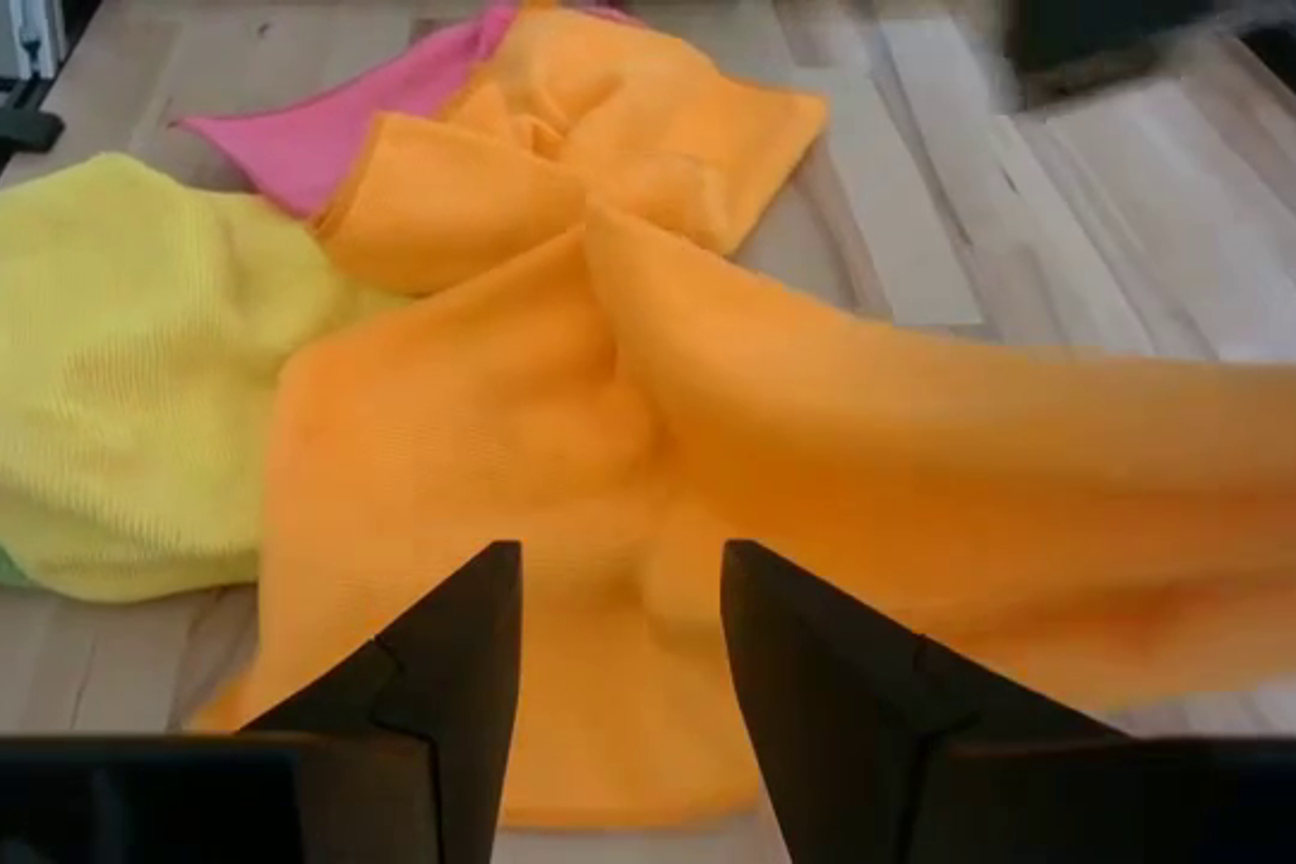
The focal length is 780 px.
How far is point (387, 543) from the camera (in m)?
0.24
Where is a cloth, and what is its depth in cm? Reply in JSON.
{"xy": [111, 315], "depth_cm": 26.3}
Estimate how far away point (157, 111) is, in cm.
42.5
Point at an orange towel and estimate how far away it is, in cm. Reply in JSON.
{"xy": [526, 399], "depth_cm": 27.3}
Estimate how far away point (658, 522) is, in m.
0.25
